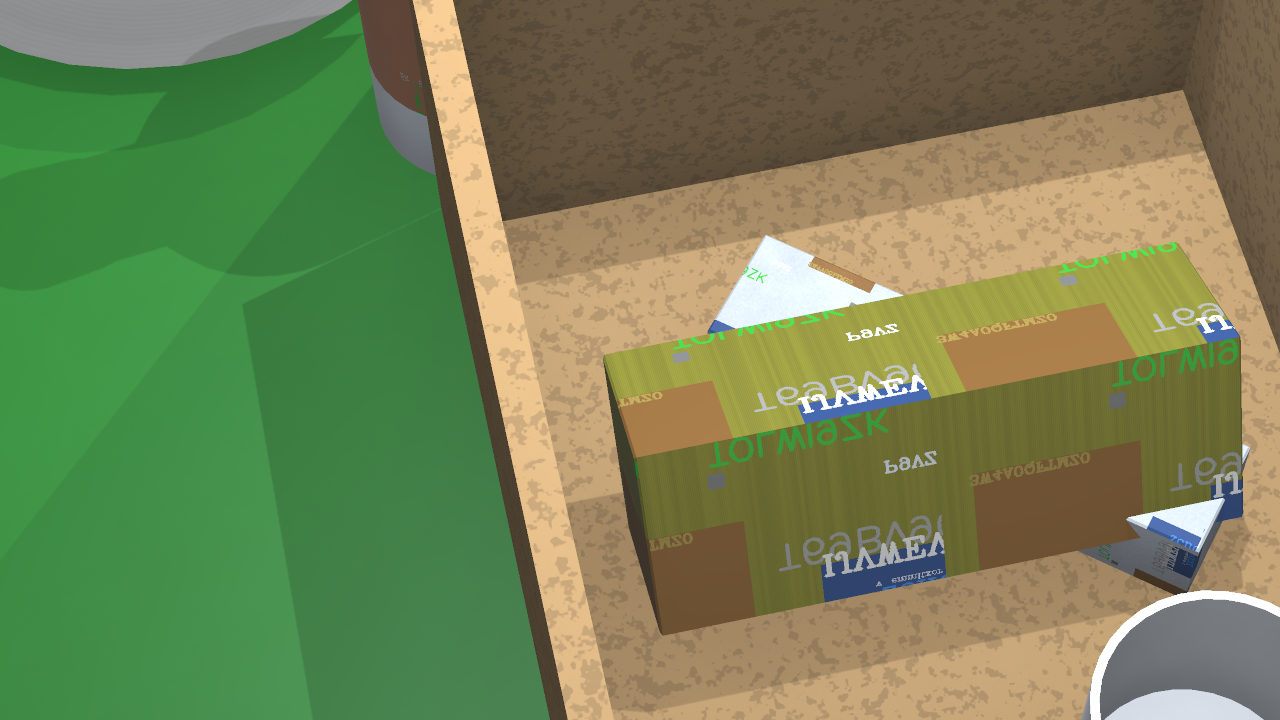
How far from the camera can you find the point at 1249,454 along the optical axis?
41.98 inches

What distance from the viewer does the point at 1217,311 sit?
0.995 meters

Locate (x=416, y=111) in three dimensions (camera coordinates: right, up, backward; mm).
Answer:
(-83, 92, -1103)

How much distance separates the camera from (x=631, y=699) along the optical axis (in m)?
1.026

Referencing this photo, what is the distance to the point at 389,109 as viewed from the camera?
1.119 m

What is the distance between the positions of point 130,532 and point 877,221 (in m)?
0.299

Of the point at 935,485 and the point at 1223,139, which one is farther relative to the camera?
the point at 1223,139

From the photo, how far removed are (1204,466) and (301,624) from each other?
1.040 feet

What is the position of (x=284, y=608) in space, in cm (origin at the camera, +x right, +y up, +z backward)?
(-12.5, -8.7, -105.0)

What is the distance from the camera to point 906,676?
1028 millimetres

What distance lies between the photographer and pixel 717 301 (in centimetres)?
110.3

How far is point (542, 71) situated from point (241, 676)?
23.6 centimetres

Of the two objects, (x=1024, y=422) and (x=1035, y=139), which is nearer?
(x=1024, y=422)

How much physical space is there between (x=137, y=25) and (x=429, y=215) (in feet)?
0.466

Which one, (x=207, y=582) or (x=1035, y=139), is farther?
(x=1035, y=139)

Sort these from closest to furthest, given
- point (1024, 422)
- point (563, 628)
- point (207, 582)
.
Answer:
1. point (563, 628)
2. point (1024, 422)
3. point (207, 582)

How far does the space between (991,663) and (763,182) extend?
0.212 meters

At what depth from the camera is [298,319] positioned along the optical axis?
1.108m

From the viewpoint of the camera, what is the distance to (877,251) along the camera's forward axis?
3.648 ft

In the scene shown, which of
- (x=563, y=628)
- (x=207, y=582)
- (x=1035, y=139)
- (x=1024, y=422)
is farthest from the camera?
(x=1035, y=139)

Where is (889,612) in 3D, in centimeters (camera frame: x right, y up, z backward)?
(8.7, -8.8, -104.0)

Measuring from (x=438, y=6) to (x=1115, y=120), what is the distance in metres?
0.301

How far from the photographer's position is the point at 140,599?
1.053 m
